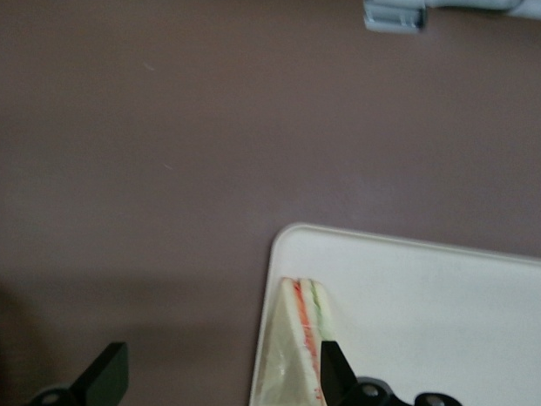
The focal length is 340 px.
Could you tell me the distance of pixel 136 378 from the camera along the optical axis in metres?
0.342

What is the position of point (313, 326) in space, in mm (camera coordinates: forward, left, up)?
(327, -42, -120)

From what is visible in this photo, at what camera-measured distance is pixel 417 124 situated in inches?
16.26

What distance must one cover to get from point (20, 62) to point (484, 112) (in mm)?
550

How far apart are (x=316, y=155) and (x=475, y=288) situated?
243mm

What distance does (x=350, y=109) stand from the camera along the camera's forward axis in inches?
16.00

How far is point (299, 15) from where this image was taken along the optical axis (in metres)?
0.416

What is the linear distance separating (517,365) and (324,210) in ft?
0.936

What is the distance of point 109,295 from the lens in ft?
1.153

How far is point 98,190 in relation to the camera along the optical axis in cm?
36.6

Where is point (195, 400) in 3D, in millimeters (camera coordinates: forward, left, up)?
(344, 77, -204)

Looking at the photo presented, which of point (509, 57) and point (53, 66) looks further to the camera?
point (509, 57)

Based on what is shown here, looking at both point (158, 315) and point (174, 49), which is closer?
point (158, 315)

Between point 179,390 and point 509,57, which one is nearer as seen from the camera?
point 179,390

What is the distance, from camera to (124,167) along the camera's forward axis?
14.62 inches

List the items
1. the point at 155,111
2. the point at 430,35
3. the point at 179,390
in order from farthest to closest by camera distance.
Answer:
1. the point at 430,35
2. the point at 155,111
3. the point at 179,390

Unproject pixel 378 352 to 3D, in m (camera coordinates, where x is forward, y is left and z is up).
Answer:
(0.369, -0.120, -0.166)

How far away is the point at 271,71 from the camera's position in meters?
0.402

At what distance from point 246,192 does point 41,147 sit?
22.8 cm

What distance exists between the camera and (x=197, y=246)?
1.207 feet

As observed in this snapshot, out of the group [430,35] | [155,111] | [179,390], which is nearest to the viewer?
[179,390]

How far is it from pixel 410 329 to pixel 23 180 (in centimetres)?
45.3

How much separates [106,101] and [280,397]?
14.51 inches
